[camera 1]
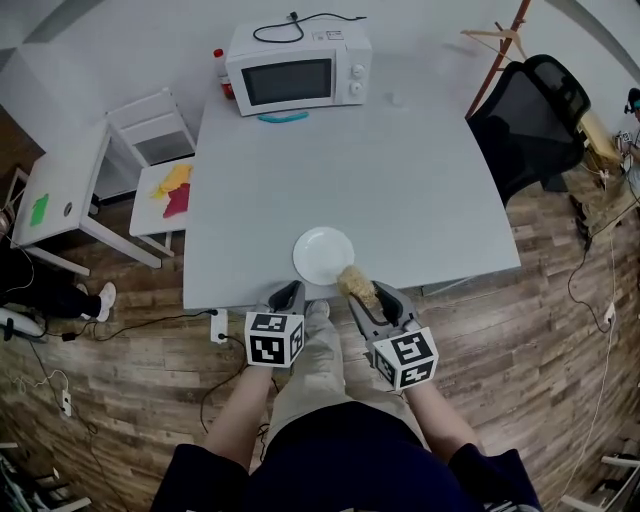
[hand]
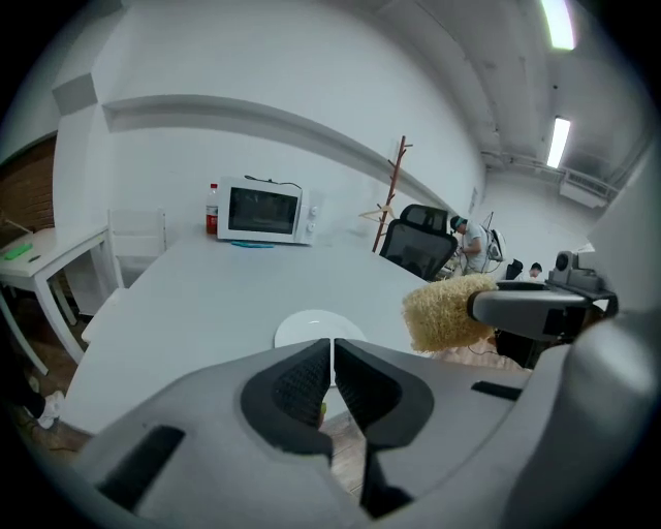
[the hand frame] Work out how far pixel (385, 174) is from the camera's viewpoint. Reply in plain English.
Looks like 50.8 in.
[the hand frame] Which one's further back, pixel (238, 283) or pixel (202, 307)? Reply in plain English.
I'd go with pixel (238, 283).
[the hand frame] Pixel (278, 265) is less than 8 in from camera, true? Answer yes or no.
no
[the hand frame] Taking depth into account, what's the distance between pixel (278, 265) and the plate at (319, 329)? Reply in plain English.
Around 11.1 in.
